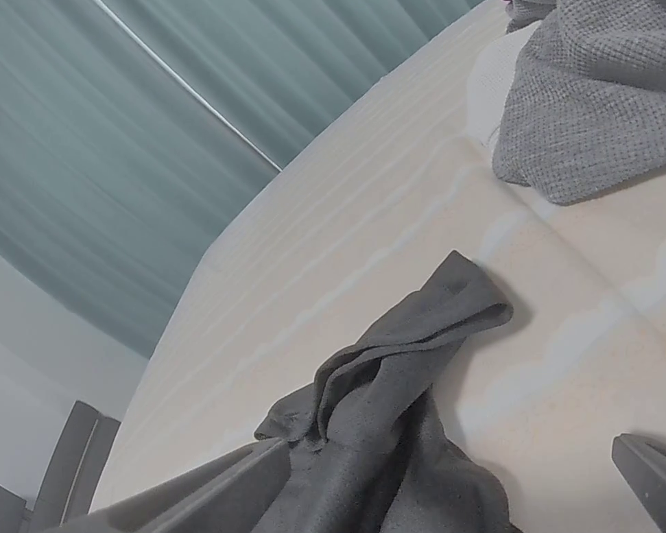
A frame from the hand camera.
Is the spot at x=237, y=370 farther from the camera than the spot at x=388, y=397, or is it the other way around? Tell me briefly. I'd go with the spot at x=237, y=370.
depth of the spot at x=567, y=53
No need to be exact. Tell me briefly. 13 centimeters.
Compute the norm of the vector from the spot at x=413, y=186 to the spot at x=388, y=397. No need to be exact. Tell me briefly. They're about 20 centimeters apart.
